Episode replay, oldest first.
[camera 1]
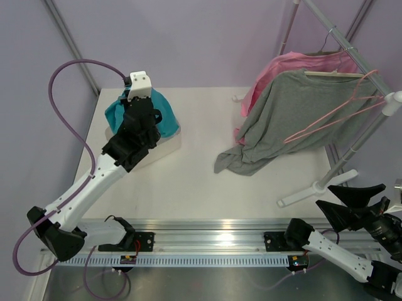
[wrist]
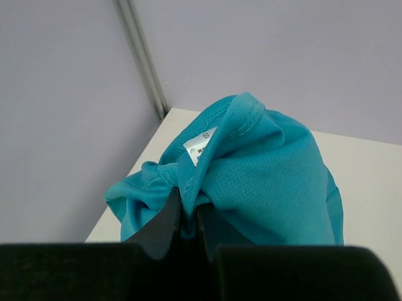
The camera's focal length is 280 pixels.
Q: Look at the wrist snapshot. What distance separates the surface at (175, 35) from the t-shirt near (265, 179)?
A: My estimate is 55.8cm.
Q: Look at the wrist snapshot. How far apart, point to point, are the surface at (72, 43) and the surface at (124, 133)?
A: It's about 24.7cm.
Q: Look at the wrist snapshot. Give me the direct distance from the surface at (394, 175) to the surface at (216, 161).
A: Somewhere around 59.1cm.
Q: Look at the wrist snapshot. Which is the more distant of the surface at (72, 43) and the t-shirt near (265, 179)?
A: The surface at (72, 43).
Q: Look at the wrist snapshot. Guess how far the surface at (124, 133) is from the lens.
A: Around 68.6cm.
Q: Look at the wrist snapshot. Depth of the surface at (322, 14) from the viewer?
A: Depth: 46.8cm.
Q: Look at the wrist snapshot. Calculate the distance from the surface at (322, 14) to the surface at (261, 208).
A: Close to 46.6cm.
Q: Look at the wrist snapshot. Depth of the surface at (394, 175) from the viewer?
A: Somewhere near 56.4cm.
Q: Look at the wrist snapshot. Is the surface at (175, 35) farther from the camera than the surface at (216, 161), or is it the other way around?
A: The surface at (175, 35), it's more distant.
